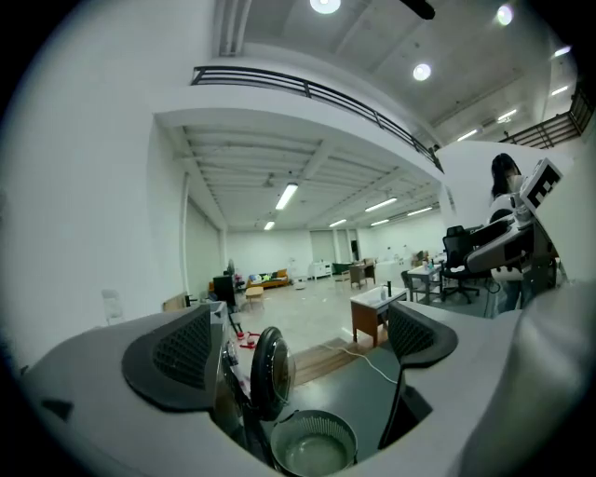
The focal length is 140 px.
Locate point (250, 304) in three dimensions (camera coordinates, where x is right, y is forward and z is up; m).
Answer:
(-1.472, 3.768, -1.932)

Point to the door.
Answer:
[268, 374]

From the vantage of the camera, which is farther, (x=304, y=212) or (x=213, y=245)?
(x=304, y=212)

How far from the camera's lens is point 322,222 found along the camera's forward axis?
18.466 feet

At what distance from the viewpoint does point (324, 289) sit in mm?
4580

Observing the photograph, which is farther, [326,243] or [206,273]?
[326,243]

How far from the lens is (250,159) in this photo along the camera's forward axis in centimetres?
198.7

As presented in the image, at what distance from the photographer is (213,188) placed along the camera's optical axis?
8.560 feet

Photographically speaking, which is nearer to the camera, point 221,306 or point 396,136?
point 221,306

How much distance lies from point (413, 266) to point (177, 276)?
22.081 ft

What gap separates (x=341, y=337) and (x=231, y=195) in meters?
3.481

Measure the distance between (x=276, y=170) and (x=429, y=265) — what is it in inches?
123.46

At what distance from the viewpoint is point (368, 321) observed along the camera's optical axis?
1232mm

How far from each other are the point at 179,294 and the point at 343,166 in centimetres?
319.1

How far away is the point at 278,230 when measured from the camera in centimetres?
602.0

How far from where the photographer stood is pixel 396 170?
2.490 meters

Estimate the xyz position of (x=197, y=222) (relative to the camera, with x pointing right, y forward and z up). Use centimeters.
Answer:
(-233.8, 276.6, 35.6)

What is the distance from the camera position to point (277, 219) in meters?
5.018
